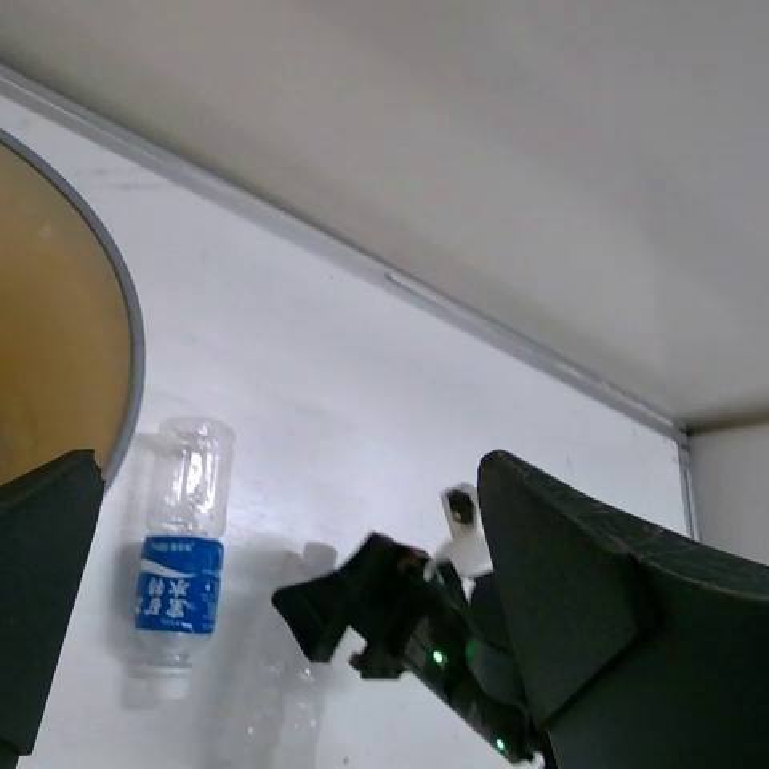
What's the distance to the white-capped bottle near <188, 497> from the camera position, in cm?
Approximately 53.5 centimeters.

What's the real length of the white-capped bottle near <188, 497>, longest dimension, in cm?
Somewhere around 23.0 centimeters.

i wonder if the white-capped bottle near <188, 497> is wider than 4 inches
no

